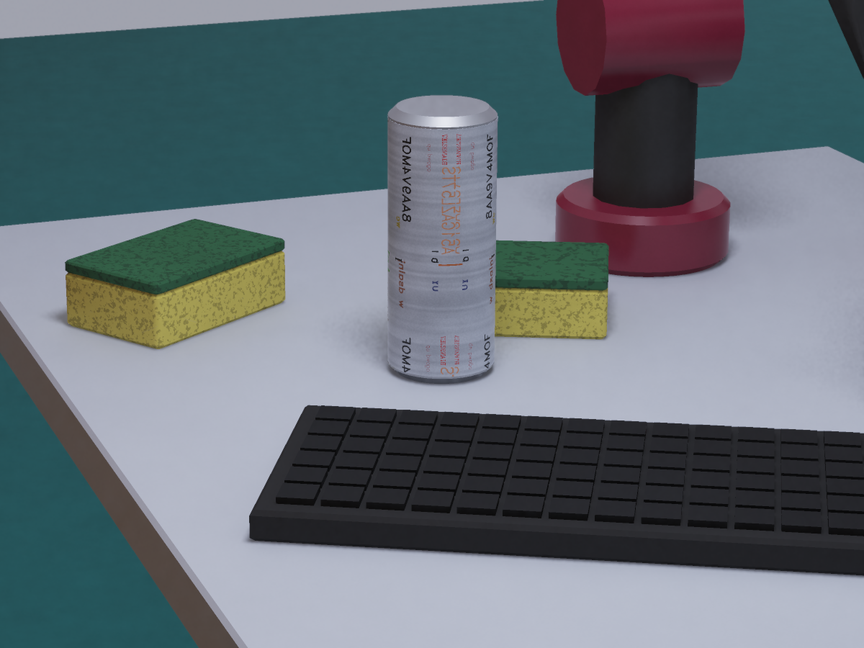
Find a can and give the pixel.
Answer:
[441,237]

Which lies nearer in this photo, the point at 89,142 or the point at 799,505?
the point at 799,505

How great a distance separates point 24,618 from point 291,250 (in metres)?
1.374

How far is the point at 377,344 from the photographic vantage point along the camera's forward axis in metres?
1.282

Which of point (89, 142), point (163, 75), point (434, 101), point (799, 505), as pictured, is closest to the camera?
point (799, 505)

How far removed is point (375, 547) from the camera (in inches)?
40.79

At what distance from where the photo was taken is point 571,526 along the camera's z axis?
1023mm

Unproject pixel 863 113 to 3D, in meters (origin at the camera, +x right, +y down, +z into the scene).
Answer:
(0.851, -0.415, 4.936)

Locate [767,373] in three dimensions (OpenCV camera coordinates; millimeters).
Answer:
(167, 24, 1243)

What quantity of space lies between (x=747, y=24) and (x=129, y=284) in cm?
461.0

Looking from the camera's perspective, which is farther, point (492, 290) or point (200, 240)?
point (200, 240)

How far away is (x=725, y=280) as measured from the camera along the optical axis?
4.556 feet

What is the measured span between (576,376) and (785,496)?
211mm

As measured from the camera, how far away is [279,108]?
4.950 meters

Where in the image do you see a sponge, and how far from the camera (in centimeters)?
(175, 282), 127.0 centimeters

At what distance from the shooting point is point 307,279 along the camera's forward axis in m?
1.386

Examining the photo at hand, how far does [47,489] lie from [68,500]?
4.3cm

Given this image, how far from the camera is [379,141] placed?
4.703m

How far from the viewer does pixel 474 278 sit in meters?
1.210
